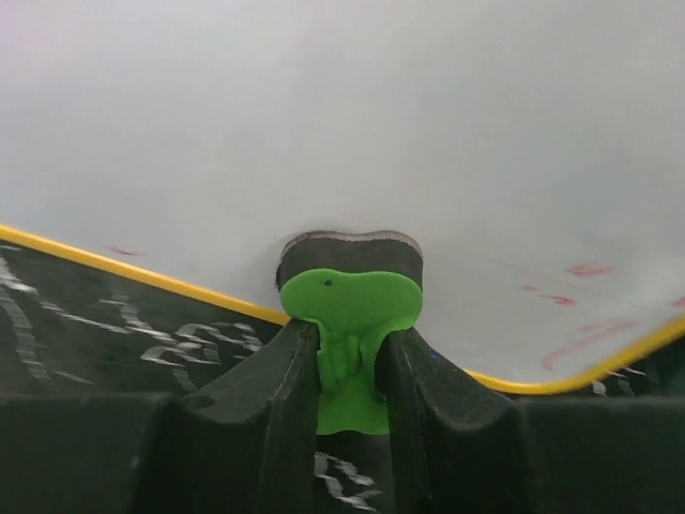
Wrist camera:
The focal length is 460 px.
1. Along the viewing direction, how far away is the spot at pixel (252, 443) (centimeters)?
~5.4cm
2. Taking 30cm as the threshold, is the spot at pixel (268, 237) beyond it from the camera?
no
3. Depth estimate for the spot at pixel (180, 289), please. Measure in centimeters.
~15.4cm
